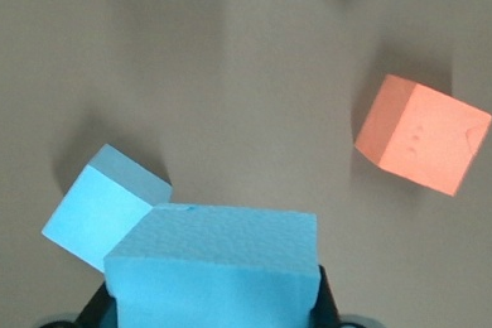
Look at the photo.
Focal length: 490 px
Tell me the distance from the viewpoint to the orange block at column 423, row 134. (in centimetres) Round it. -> About 33 cm.
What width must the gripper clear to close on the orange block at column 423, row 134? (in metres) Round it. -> About 0.08 m.
